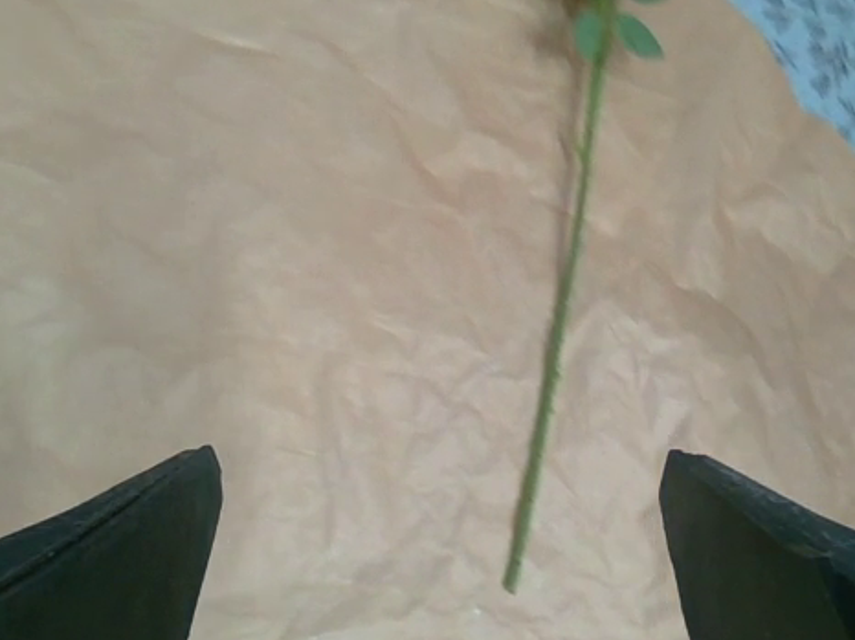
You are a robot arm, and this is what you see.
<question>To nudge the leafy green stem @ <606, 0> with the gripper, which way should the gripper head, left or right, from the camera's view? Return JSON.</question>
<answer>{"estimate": "right"}</answer>
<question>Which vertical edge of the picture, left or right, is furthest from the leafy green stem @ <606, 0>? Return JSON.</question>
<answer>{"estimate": "left"}</answer>
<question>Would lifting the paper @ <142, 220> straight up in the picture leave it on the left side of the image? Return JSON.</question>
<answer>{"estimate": "yes"}</answer>
